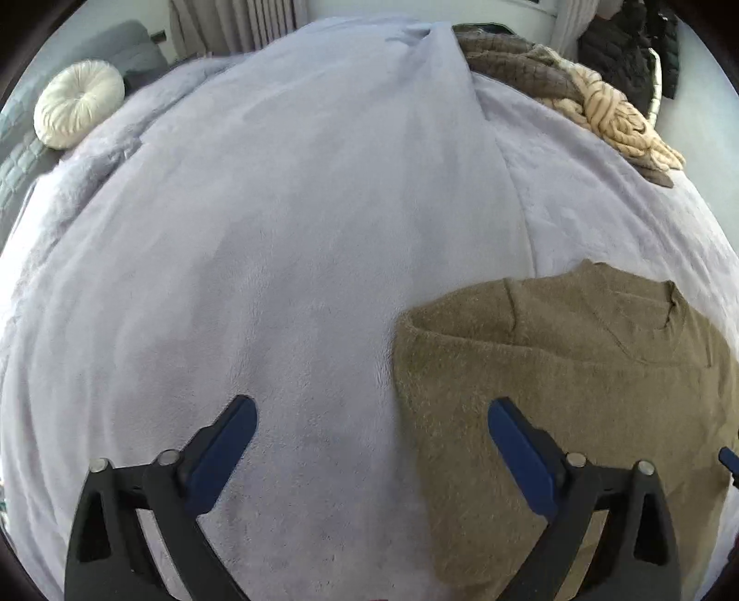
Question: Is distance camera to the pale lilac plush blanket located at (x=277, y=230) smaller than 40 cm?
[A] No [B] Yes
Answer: [B]

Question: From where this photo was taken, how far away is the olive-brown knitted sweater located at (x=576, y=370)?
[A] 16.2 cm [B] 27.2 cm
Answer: [A]

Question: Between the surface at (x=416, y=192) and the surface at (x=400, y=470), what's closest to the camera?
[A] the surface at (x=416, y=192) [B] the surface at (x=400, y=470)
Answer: [B]

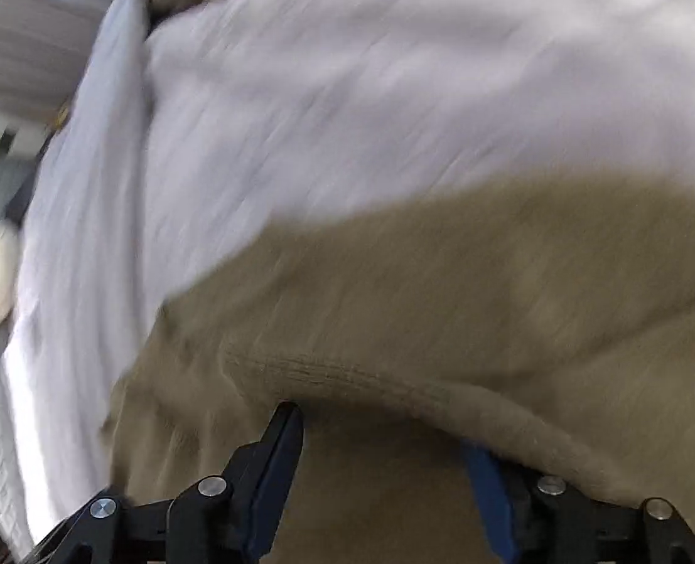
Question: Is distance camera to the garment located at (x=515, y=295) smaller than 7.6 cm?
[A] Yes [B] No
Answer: [B]

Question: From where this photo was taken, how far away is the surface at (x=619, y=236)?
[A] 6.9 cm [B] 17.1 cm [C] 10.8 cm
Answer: [C]

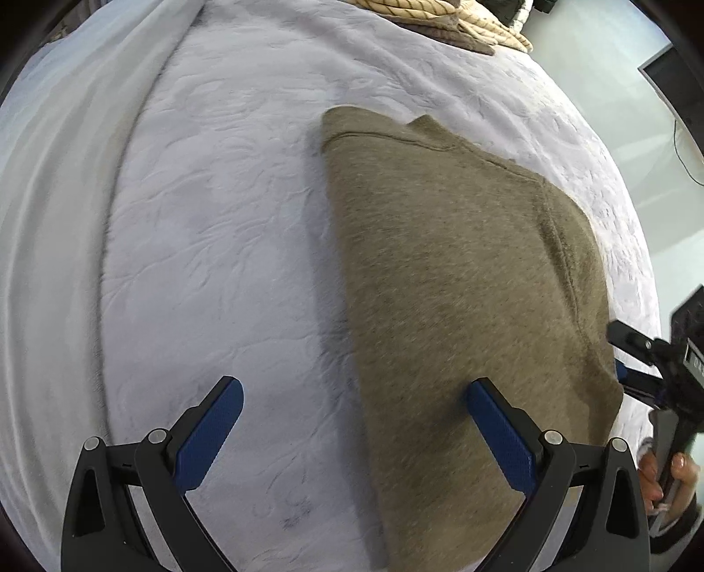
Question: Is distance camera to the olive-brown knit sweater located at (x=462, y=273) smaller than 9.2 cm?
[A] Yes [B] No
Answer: [B]

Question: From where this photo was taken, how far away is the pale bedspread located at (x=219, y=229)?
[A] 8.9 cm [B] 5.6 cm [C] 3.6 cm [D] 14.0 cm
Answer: [D]

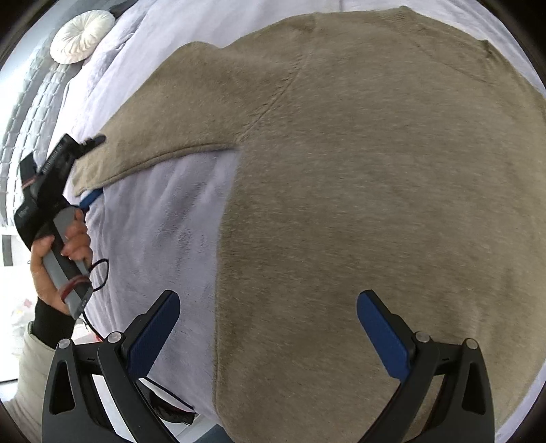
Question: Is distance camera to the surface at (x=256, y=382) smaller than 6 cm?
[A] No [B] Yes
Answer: [A]

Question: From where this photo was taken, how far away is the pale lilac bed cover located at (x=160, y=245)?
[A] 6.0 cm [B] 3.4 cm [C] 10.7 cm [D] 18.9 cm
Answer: [D]

